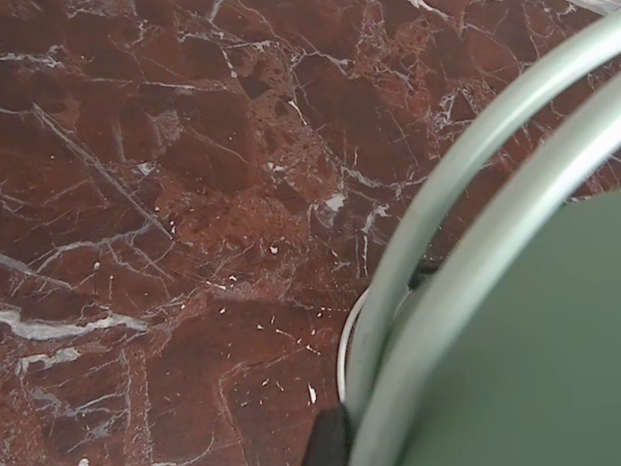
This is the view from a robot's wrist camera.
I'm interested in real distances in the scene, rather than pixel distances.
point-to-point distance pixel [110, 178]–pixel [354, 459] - 402 mm.
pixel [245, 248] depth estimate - 473 mm.
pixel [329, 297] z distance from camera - 495 mm.
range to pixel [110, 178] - 439 mm.
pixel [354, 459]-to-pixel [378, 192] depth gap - 466 mm.
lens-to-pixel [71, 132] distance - 434 mm.
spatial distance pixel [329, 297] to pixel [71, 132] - 246 mm.
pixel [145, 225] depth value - 442 mm.
